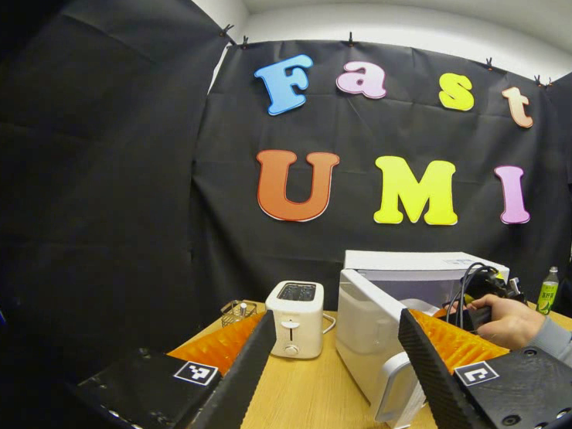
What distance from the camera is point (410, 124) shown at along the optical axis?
832 millimetres

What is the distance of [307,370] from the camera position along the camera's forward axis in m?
0.415

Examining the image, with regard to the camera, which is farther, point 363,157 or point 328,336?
point 363,157

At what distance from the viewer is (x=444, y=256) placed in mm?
589

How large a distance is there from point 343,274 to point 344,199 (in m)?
0.451

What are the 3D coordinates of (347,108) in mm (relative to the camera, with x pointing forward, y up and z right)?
(876, 479, 225)

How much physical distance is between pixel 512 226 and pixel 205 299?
4.243 feet

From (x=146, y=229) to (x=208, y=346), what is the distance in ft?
2.314

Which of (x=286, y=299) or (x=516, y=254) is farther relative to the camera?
(x=516, y=254)

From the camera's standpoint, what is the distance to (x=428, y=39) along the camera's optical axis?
824 mm

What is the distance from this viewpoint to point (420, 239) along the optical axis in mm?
799

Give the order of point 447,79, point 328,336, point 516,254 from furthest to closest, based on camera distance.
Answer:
point 447,79, point 516,254, point 328,336

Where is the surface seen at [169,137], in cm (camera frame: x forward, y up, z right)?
(73.0, 27.8, -40.5)

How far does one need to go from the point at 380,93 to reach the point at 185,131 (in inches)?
30.78

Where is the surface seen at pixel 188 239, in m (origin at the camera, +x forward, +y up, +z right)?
(0.849, -0.101, -0.357)

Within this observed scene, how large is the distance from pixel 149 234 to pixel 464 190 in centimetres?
113.6

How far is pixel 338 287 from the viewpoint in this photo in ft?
2.725

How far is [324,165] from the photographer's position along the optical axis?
87.3cm

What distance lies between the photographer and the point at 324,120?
2.909 ft

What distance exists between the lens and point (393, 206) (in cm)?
82.6

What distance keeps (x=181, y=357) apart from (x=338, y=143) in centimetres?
90.5

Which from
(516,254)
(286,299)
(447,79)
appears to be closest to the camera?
(286,299)
